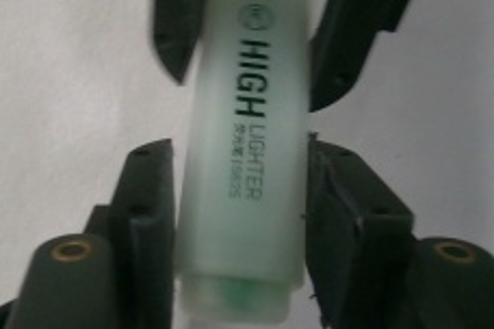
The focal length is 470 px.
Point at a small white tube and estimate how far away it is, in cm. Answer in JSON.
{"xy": [241, 200], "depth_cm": 8.3}
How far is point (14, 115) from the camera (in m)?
0.141
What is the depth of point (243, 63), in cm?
9.3
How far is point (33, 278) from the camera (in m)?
0.066
